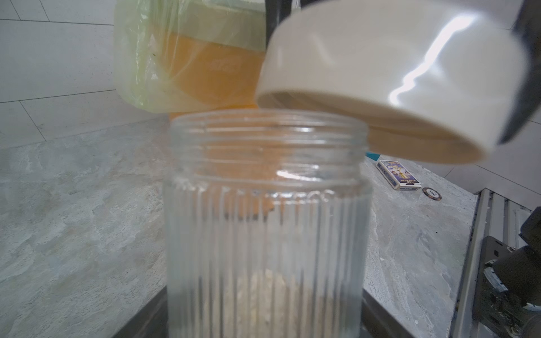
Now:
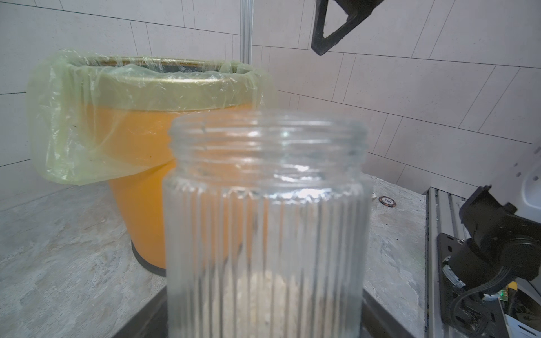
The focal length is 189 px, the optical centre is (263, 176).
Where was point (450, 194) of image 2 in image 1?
[507, 200]
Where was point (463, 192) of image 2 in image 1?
[524, 200]
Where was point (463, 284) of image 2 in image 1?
[505, 288]
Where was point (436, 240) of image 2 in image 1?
[481, 242]
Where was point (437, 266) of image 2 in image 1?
[477, 267]
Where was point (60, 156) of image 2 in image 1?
[140, 82]
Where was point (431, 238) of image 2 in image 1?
[475, 239]
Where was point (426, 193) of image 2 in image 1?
[478, 193]
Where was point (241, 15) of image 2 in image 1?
out of view
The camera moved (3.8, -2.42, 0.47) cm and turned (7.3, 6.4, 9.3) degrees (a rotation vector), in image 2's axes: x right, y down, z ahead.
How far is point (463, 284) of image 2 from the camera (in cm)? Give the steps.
In image 1: (505, 288)
Lens distortion: small, but non-square pixels can throw off triangulation
Estimated depth ≈ 30.0 cm
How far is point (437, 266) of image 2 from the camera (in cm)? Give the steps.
In image 1: (477, 267)
Lens distortion: small, but non-square pixels can throw off triangulation
Estimated depth ≈ 33.9 cm
